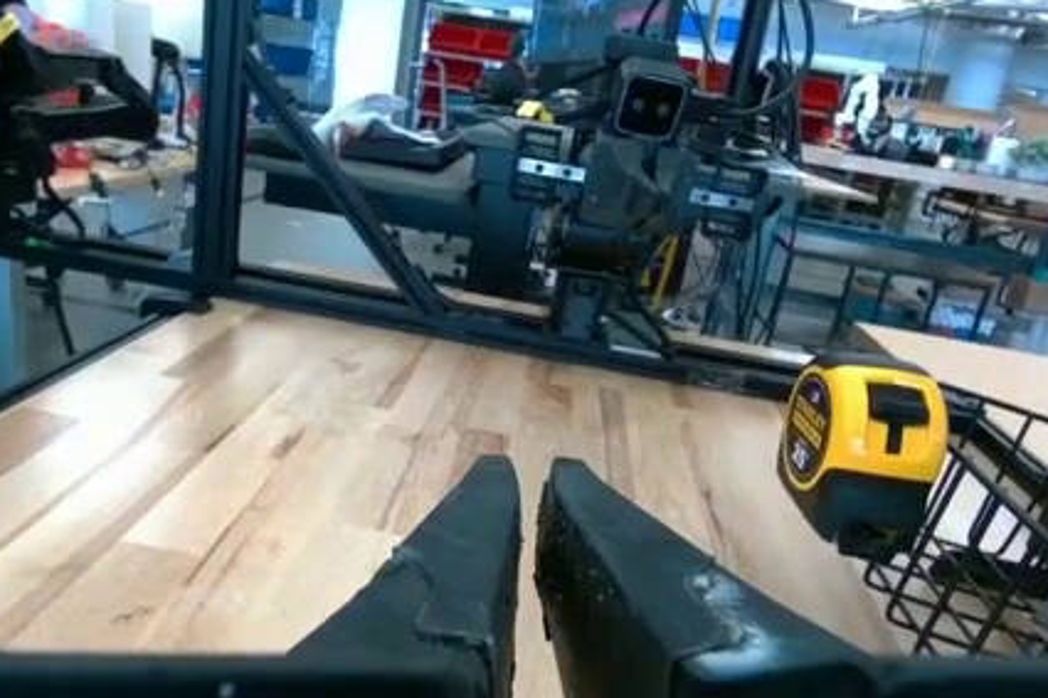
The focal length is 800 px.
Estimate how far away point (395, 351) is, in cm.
71.4
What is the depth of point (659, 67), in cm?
57.5
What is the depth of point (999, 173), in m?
2.362
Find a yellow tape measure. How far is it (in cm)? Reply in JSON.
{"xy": [864, 450], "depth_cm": 36.3}
